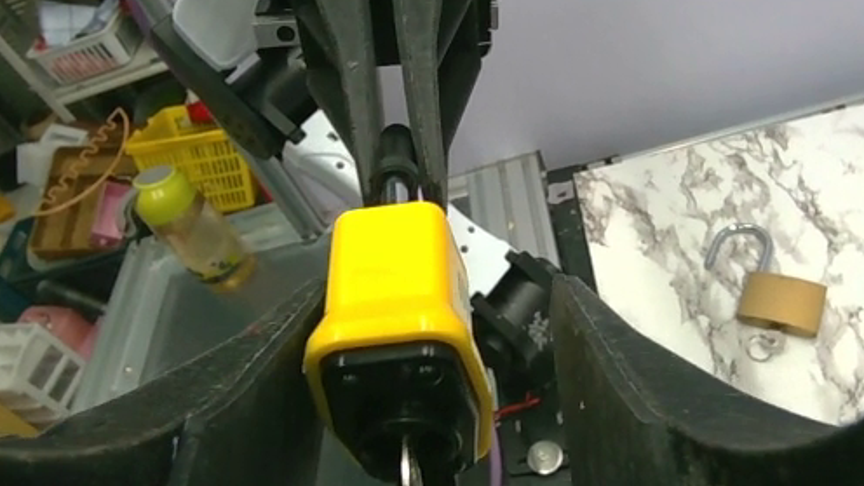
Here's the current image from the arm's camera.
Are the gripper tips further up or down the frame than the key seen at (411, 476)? up
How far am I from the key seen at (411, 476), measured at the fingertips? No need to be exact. 4 cm
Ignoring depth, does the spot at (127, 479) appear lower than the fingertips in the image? yes
